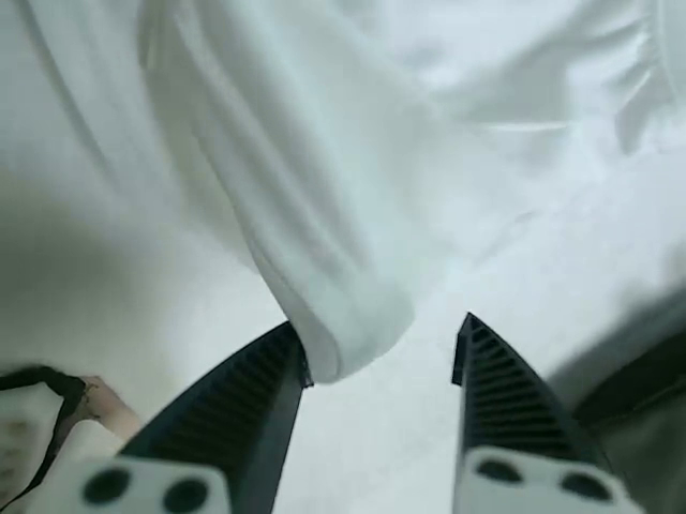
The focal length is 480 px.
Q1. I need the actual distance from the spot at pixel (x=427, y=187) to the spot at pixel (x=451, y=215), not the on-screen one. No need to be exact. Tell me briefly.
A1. Estimated: 14mm.

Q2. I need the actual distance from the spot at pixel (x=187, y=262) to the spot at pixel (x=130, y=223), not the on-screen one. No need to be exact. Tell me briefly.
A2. Estimated: 21mm.

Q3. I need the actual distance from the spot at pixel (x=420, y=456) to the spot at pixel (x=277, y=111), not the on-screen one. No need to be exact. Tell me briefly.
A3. Estimated: 145mm.

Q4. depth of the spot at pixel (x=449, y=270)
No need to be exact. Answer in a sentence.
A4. It's roughly 179mm from the lens.

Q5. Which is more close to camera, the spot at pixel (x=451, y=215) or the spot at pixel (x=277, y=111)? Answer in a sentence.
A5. The closer one is the spot at pixel (x=277, y=111).

